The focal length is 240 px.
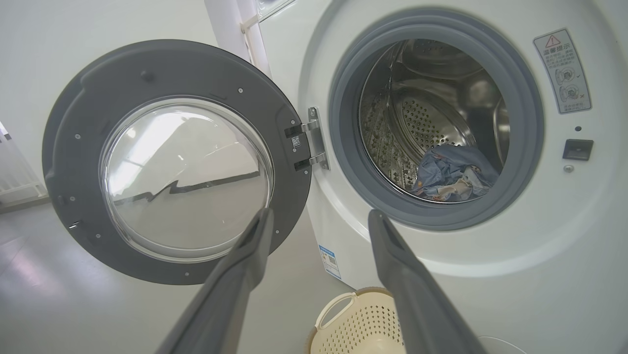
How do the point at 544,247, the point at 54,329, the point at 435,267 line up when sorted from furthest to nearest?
the point at 54,329
the point at 435,267
the point at 544,247

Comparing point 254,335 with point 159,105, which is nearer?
point 159,105

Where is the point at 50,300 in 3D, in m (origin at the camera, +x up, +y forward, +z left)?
(-0.505, 0.912, 1.051)

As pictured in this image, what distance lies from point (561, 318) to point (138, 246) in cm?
63.3

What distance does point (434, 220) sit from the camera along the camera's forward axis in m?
0.386

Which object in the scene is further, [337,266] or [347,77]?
[337,266]

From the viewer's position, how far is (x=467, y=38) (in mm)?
251

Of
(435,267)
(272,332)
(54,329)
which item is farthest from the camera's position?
(54,329)

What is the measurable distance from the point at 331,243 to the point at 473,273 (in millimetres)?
326

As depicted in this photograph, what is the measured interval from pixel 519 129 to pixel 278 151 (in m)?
0.356

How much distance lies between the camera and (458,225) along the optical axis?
357mm

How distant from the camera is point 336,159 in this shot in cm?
49.3

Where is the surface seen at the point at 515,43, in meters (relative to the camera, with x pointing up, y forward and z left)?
(0.131, 0.227, -0.203)

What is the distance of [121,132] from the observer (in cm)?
35.7

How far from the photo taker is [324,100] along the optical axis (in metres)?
0.449

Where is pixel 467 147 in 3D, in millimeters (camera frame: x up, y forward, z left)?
(60, 500, -331)

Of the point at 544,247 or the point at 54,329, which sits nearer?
the point at 544,247

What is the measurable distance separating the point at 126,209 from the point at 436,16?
515mm

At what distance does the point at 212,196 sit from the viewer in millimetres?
425

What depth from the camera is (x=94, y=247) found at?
38.8cm

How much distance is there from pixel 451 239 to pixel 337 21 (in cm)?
38.1

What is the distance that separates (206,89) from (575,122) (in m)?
0.463

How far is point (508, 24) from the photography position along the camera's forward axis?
0.224m
